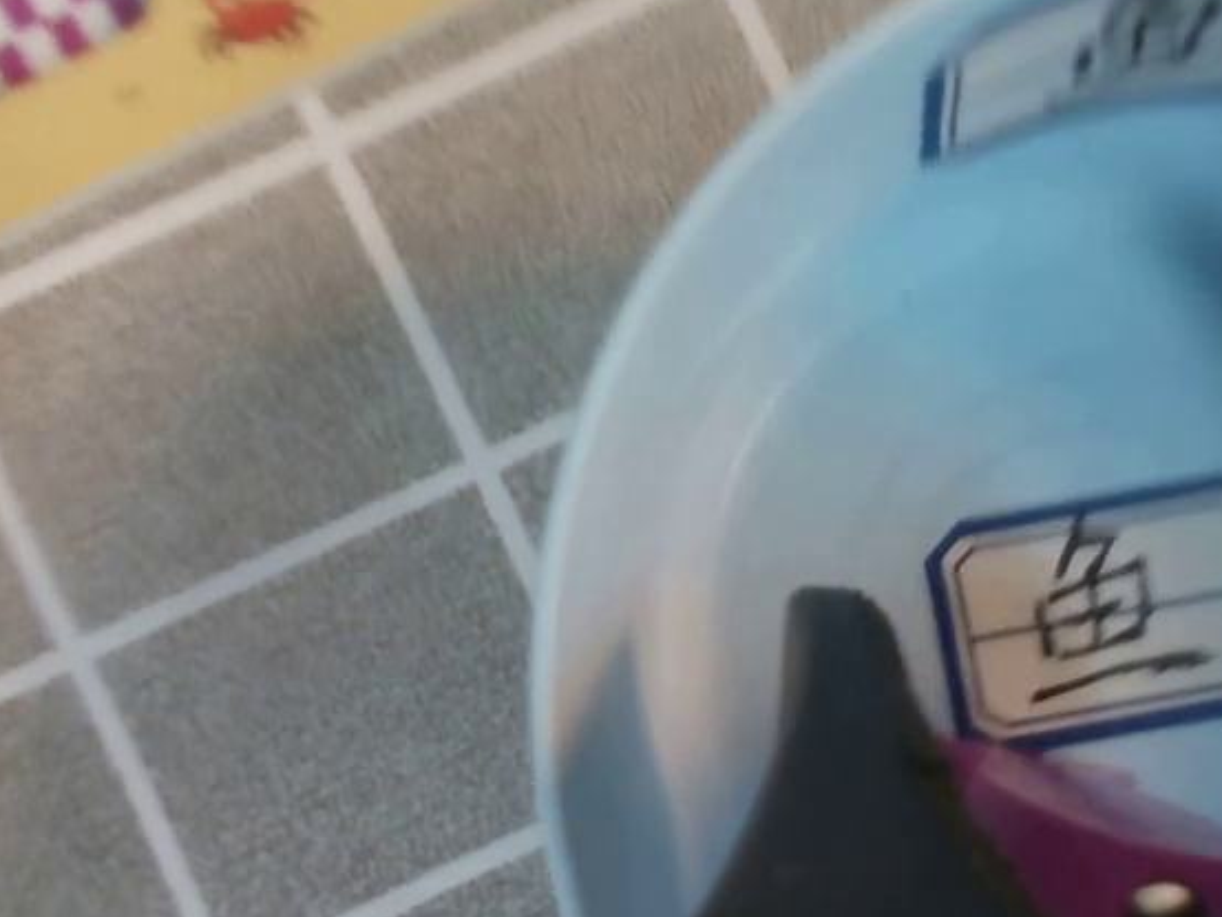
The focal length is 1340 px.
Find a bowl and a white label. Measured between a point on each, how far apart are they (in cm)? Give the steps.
Bowl: at (796, 308), depth ≈ 13.6 cm
White label: at (1117, 606), depth ≈ 14.4 cm
Offset across the image ≈ 4.7 cm
Depth offset = 14.4 - 13.6 = 0.8 cm
Total distance = √(offset across the image² + depth offset²) = √(4.7² + 0.8²) = 4.8 cm
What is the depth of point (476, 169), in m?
0.148
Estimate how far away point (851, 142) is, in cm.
11.3
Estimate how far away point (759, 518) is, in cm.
14.4
